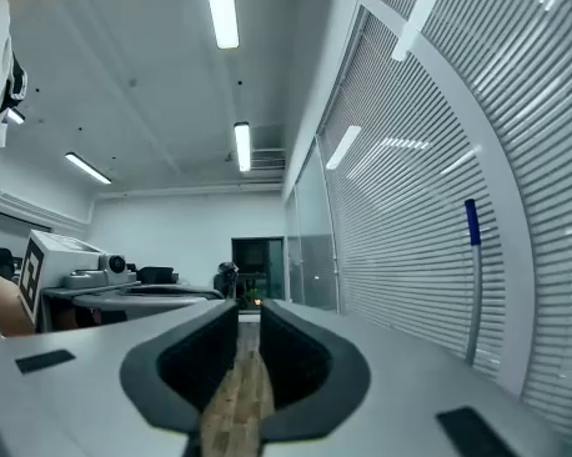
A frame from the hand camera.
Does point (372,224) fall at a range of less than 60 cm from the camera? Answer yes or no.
no

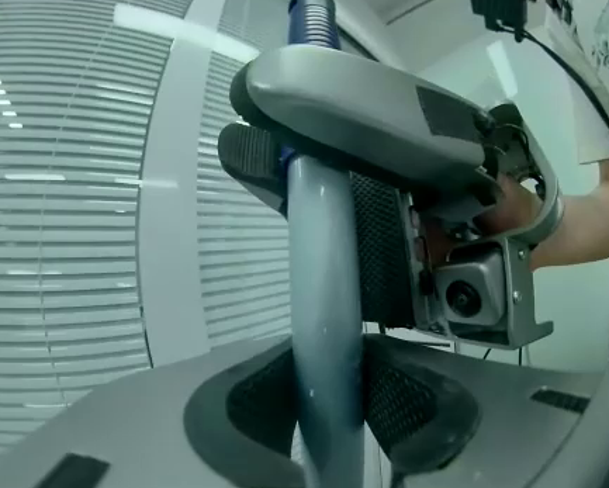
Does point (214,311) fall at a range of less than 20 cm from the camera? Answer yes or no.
no

